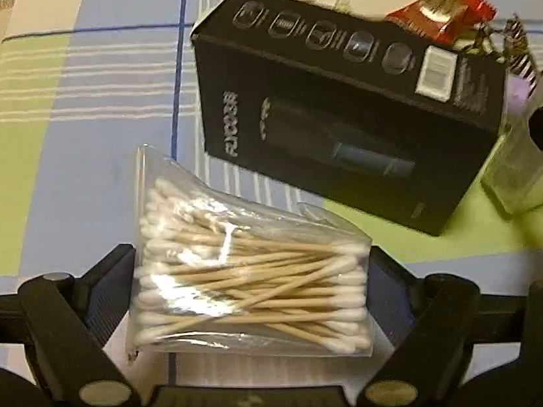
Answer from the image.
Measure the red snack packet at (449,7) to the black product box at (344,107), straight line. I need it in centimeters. 16.4
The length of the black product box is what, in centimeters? 12.3
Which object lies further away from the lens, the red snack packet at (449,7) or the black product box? red snack packet
